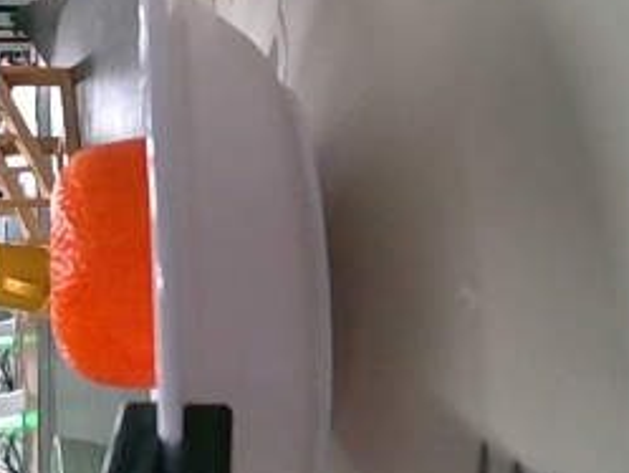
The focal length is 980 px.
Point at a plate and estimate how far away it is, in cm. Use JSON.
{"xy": [238, 216], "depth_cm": 17.7}
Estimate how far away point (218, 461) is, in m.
0.142
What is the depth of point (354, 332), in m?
0.232
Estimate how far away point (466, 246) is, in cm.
18.1
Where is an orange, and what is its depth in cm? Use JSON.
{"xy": [102, 314], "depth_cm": 21.6}
